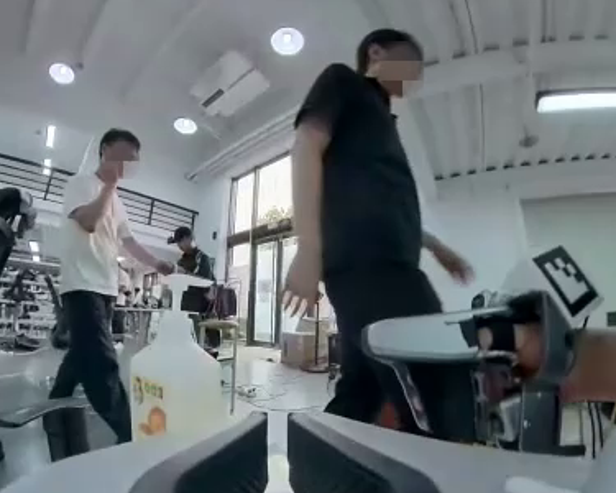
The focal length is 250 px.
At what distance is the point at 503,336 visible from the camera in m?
0.14

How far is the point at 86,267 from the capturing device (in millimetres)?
875

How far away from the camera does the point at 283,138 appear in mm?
5542

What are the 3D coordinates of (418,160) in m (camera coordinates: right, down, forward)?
(1.195, -0.955, 2.635)

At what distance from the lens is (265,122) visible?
17.360ft

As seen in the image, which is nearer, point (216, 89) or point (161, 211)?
point (216, 89)

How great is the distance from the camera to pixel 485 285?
2.90 metres

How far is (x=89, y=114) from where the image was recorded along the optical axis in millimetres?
4148

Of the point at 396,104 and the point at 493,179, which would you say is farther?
the point at 493,179

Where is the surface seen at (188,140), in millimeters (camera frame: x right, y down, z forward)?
(-3221, -3057, 6326)

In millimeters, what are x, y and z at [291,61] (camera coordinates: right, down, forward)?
(-223, -3544, 4326)

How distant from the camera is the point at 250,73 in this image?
4336 mm

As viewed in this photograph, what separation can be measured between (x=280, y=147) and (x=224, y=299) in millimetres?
3759

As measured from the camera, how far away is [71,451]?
112 millimetres

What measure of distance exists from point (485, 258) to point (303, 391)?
2837 millimetres

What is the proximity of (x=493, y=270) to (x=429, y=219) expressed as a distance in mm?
1111

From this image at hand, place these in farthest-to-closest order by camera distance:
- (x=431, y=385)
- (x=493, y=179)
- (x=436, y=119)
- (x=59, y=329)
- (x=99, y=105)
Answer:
(x=99, y=105) > (x=493, y=179) > (x=436, y=119) > (x=59, y=329) > (x=431, y=385)

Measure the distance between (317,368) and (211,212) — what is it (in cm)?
506.1

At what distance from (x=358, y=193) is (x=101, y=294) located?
46.03 inches

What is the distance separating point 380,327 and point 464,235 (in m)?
3.70

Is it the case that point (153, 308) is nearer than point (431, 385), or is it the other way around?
point (431, 385)

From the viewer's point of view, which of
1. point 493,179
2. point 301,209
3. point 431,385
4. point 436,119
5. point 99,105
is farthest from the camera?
point 99,105

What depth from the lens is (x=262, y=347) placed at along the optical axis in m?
4.72
